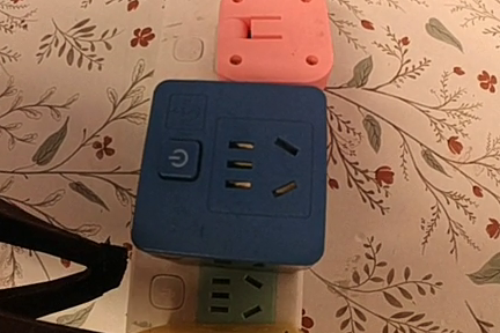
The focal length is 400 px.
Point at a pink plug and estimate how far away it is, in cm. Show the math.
Location: (273, 24)
Opposite edges: (218, 28), (330, 37)
Apparent span = √((330 - 218)² + (37 - 28)²) = 112 px
True span ≈ 5.6 cm
Distance = focal length · true span / apparent span = 400 · 5.6 / 112 = 20.0 cm
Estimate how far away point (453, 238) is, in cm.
19.2
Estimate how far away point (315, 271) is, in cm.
19.4
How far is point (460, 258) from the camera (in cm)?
18.8
